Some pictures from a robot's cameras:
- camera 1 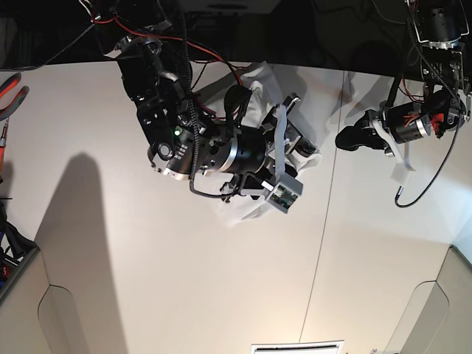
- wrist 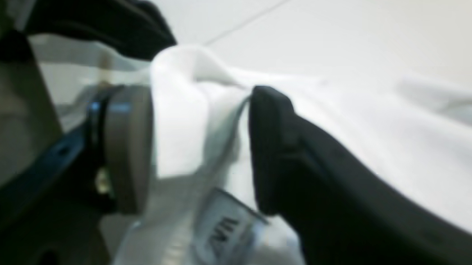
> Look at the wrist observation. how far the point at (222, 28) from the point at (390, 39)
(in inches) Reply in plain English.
Straight-line distance, the point at (222, 28) to the point at (390, 39): 5.0 in.
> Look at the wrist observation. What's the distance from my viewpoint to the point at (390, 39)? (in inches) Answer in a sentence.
The z-distance from the camera to the point at (390, 39) is 9.5 in.
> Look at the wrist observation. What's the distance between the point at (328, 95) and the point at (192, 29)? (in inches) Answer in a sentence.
The point at (192, 29) lies at a distance from the point at (328, 95) of about 4.7 in.
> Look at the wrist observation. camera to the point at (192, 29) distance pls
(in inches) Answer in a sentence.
Looking through the camera, the point at (192, 29) is about 9.9 in away.
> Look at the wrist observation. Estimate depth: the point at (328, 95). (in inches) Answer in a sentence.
The point at (328, 95) appears at a camera distance of 9.0 in.
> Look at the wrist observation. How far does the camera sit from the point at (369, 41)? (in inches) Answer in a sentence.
The range from the camera to the point at (369, 41) is 9.5 in.
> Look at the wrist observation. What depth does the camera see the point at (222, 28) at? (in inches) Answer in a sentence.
Measured from the camera, the point at (222, 28) is 9.8 in away.
